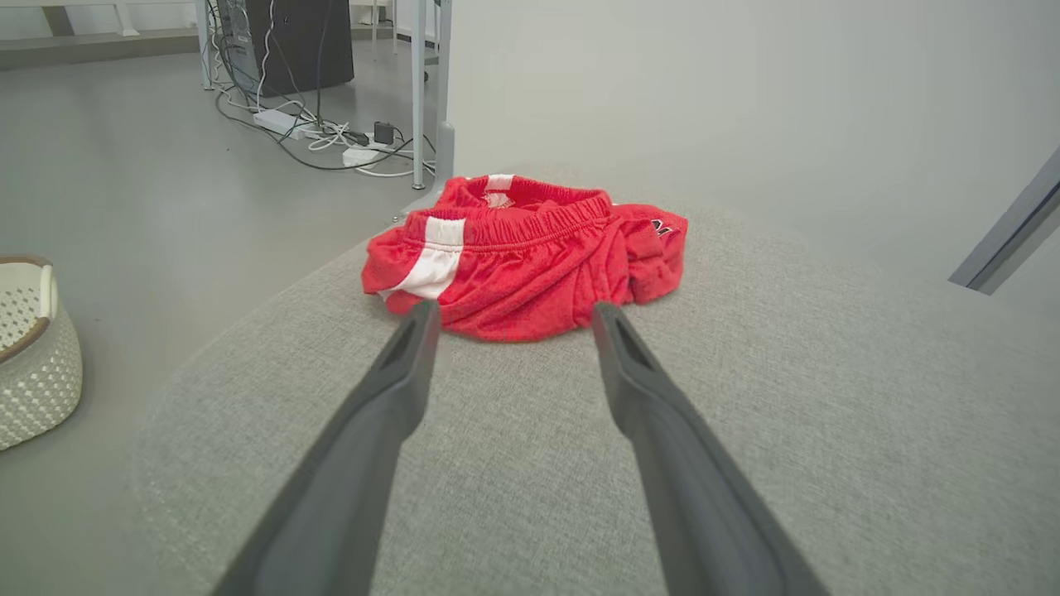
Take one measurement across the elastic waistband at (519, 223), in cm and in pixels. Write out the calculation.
Actual size ≈ 12.5 cm
Endpoints: (405, 235), (611, 215)
Size in pixels = √((611 - 405)² + (235 - 215)²) = 207 px
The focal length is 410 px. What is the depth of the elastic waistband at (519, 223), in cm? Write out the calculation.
Depth = focal length · actual size / size in pixels = 410 · 12.5 / 207 = 24.8 cm
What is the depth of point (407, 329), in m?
0.094
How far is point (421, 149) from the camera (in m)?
1.141
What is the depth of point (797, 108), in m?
0.604
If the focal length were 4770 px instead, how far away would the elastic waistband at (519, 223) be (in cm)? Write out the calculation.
Depth = focal length · actual size / size in pixels = 4770 · 12.5 / 207 = 288.0 cm
